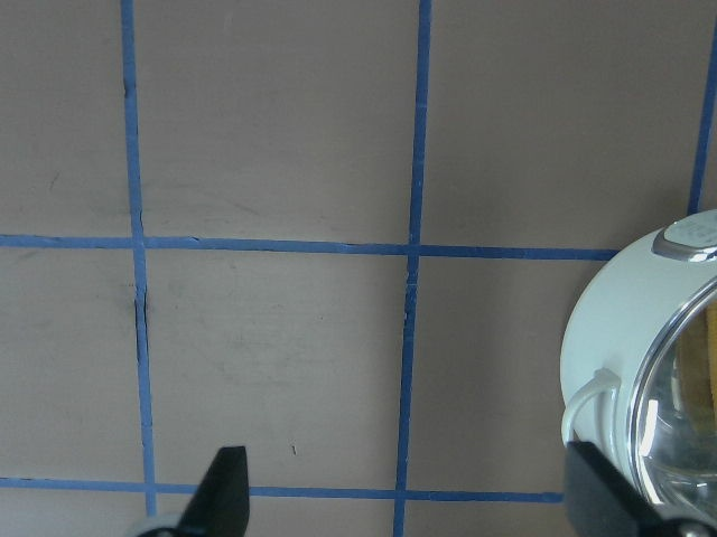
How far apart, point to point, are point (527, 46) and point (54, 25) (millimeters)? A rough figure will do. 385 mm
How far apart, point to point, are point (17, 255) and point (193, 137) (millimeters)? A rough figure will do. 190 mm
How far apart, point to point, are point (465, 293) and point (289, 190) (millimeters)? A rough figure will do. 179 mm
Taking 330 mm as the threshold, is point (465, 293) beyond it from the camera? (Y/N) Y
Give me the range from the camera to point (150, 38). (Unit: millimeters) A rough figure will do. 421 mm
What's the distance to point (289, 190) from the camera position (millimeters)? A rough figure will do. 444 mm
